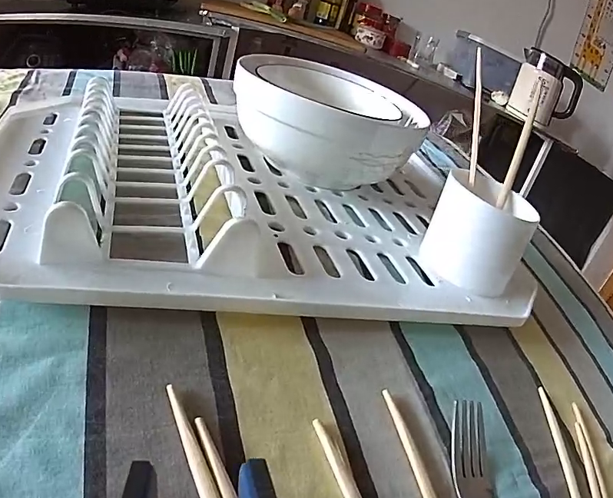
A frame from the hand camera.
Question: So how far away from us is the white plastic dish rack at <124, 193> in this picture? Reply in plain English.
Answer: The white plastic dish rack at <124, 193> has a depth from the camera of 27.8 cm.

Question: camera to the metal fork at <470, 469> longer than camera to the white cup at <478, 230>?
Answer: no

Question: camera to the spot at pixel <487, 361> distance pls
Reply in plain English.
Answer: From the lens, the spot at pixel <487, 361> is about 26.5 cm away.

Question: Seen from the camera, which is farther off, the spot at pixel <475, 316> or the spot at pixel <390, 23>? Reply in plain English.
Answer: Between the spot at pixel <475, 316> and the spot at pixel <390, 23>, the greater distance from the camera belongs to the spot at pixel <390, 23>.

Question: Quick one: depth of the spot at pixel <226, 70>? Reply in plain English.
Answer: From the lens, the spot at pixel <226, 70> is about 119.8 cm away.

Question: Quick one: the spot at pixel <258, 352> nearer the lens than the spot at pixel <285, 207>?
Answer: yes

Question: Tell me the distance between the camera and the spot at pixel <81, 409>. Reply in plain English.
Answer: The z-distance from the camera to the spot at pixel <81, 409> is 15.3 cm.

